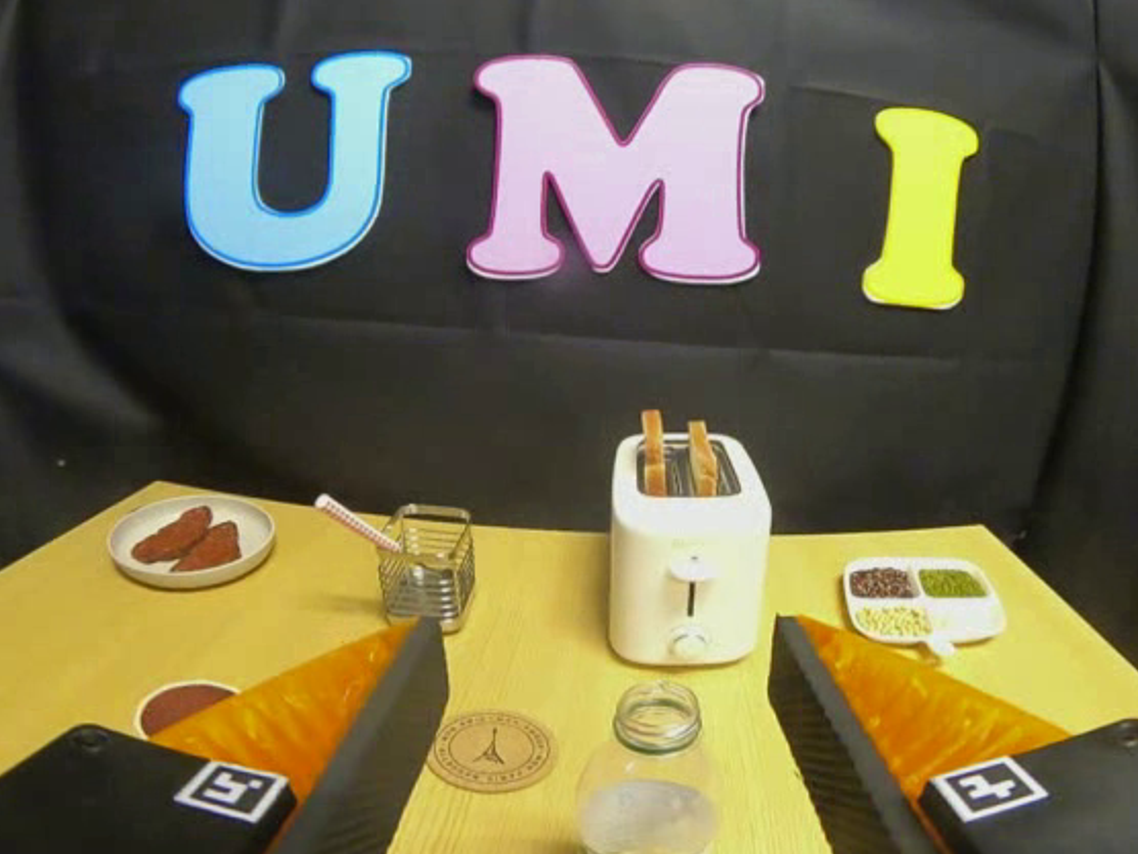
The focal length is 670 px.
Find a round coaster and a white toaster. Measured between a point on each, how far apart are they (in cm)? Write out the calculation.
Round coaster: pixel (492, 748), depth: about 38.8 cm
White toaster: pixel (692, 539), depth: about 47.7 cm
Gap in the image plane: about 21.4 cm
Depth gap = 47.7 - 38.8 = 8.9 cm
Straight-line distance = sqrt(gap in the image plane^2 + depth gap^2) = sqrt(21.4^2 + 8.9^2) = 23.2 cm
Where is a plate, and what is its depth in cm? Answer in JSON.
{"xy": [254, 529], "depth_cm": 66.4}
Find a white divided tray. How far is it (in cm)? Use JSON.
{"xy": [938, 621], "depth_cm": 53.2}
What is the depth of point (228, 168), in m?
0.739
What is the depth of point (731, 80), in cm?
75.8
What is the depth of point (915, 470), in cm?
87.3
